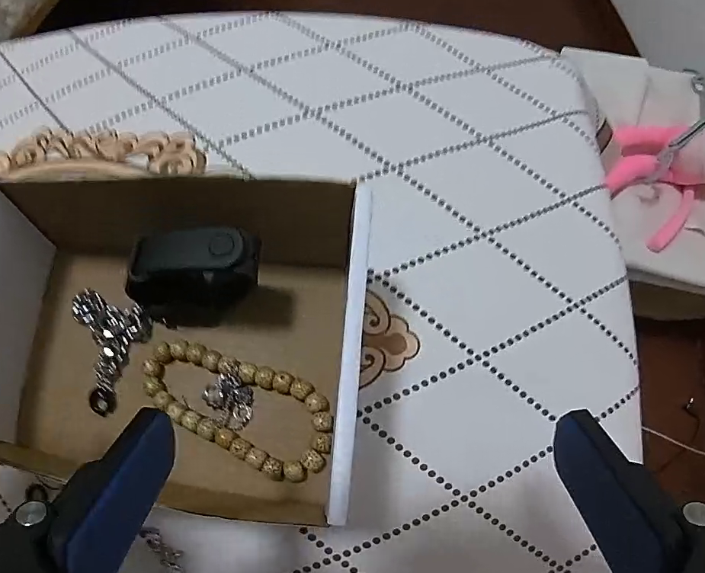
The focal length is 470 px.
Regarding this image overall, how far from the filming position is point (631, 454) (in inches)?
7.89

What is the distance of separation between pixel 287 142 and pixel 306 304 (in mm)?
101

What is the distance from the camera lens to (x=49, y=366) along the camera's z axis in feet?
0.679

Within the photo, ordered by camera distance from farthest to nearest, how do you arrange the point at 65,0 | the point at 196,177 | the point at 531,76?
the point at 65,0
the point at 531,76
the point at 196,177

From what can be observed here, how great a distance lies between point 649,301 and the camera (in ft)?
1.905

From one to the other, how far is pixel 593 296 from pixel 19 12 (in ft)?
2.143

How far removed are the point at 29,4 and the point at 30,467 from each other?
56.8 centimetres

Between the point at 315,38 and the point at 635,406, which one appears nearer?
the point at 635,406

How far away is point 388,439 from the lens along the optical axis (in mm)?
205

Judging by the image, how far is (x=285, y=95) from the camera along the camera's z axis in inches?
10.96

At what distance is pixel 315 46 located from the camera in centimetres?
29.8

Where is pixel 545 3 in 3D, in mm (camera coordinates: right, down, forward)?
(523, -773, 1038)

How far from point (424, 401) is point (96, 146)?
0.250 m

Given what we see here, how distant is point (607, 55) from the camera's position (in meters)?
0.649

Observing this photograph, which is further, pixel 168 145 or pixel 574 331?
pixel 168 145

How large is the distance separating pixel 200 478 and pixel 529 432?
0.507 ft

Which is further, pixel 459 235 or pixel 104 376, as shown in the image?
pixel 459 235

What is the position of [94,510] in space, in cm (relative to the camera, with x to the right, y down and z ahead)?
(-4.5, 4.0, 6.7)

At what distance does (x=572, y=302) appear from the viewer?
9.10 inches

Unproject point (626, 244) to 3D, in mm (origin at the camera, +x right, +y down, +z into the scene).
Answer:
(344, -51, 520)

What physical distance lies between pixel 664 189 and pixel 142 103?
689mm

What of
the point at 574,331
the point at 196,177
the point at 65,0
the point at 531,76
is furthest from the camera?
the point at 65,0

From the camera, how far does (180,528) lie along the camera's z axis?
0.185m
